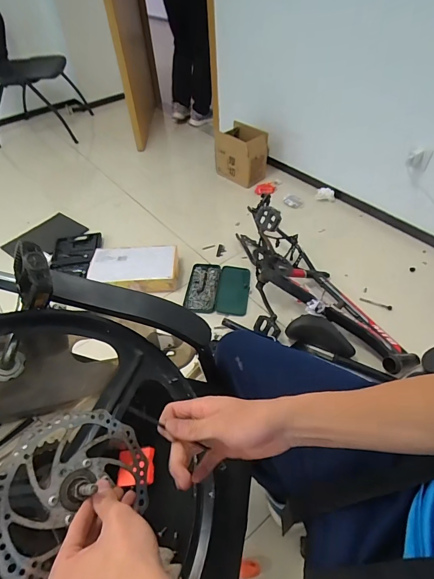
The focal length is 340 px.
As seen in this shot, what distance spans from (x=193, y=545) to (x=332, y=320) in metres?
0.853

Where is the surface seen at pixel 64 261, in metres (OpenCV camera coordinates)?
(-0.669, -0.124, 1.502)

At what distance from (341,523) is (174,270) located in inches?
42.05

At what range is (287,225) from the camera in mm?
1675

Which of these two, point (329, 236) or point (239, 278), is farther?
point (329, 236)

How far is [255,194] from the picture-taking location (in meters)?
1.837

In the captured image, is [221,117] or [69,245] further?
[221,117]

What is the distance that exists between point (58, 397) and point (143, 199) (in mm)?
1484

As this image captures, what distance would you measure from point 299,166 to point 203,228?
65.3 cm

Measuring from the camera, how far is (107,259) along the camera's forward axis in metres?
1.388

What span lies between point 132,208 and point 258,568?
1534 mm

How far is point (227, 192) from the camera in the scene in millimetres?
1846

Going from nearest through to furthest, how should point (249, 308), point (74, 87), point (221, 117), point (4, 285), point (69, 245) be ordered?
point (4, 285)
point (249, 308)
point (69, 245)
point (221, 117)
point (74, 87)

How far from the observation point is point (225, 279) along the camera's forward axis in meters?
1.410

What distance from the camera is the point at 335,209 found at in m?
1.750

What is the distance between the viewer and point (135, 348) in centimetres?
49.8

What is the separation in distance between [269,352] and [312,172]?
1.412 m

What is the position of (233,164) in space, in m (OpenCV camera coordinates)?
(0.087, -0.662, 1.804)

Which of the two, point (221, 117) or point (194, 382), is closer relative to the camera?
point (194, 382)

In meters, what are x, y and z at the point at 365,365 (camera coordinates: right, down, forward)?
(0.479, 0.243, 1.101)

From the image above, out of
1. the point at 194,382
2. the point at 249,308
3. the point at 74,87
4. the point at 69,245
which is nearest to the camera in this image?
the point at 194,382

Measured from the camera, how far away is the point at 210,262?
4.908ft

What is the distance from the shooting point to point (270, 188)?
180.6 cm
